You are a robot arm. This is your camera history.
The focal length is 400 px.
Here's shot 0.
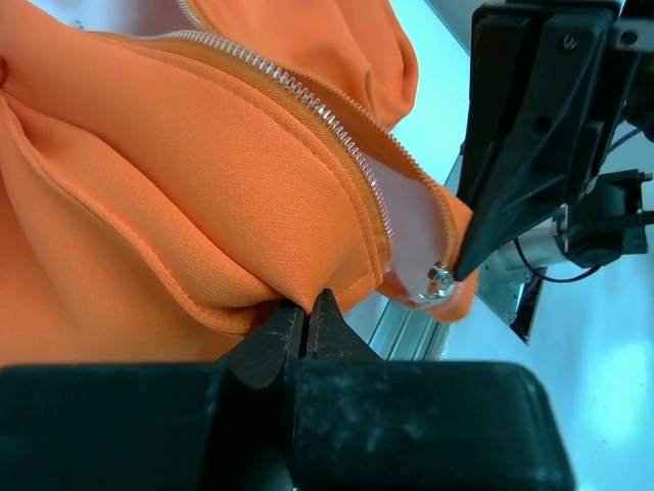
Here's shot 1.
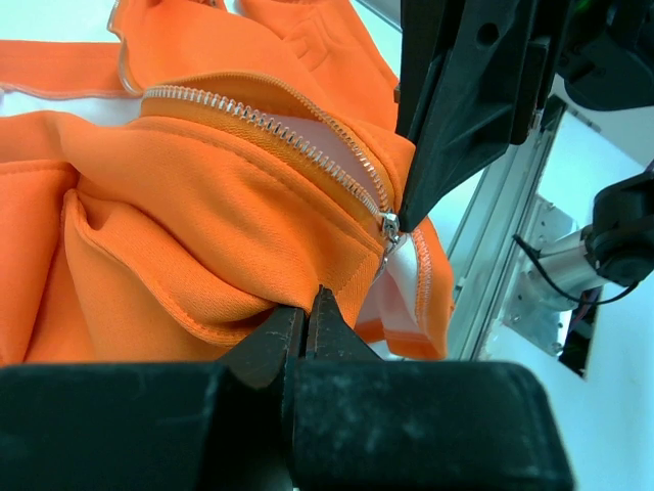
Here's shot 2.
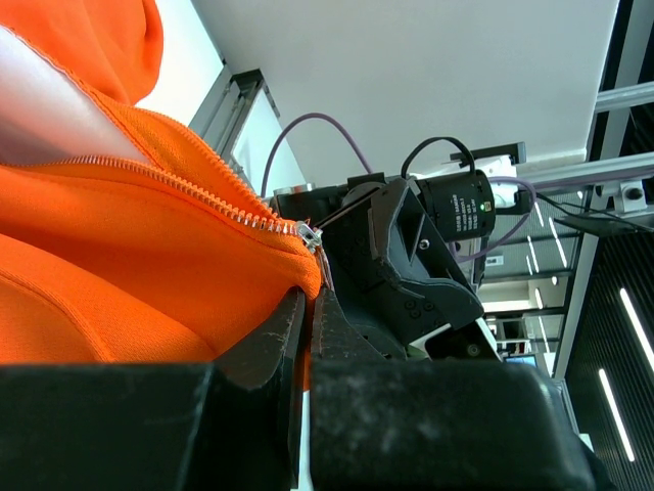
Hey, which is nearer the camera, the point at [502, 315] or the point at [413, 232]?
the point at [413, 232]

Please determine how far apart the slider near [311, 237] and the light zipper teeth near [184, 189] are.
4.7 centimetres

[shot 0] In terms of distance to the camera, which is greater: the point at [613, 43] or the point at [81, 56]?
the point at [613, 43]

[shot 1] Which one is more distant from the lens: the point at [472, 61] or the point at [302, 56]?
the point at [302, 56]

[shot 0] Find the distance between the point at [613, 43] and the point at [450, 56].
43.7 centimetres

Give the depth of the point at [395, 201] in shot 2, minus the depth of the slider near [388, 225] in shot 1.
4.1 centimetres

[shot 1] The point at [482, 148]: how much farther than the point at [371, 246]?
4.7 centimetres

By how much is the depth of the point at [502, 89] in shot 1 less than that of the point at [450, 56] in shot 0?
38.7 centimetres

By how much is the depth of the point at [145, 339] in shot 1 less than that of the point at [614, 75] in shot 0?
4.2 centimetres

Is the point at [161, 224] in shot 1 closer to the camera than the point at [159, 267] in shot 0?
no

